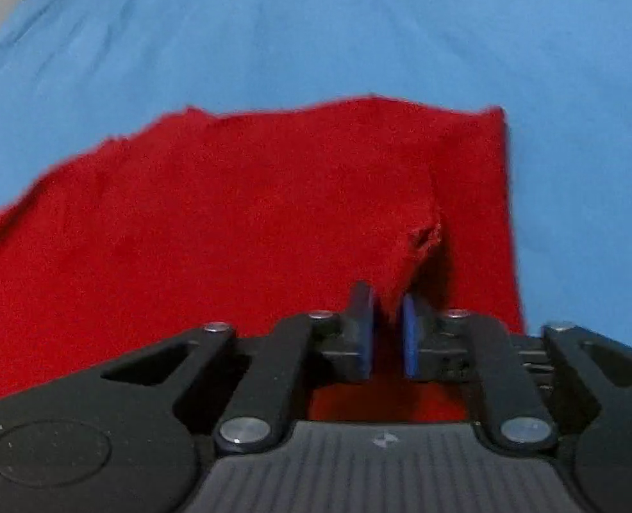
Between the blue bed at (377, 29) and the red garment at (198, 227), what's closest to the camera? The red garment.
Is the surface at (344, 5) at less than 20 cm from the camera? No.
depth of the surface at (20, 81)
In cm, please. 54.0 cm.
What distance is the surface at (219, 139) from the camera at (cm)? 25.1 cm.
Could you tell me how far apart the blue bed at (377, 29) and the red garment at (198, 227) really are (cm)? 20.4 cm.
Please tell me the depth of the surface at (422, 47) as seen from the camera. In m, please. 0.282 m.
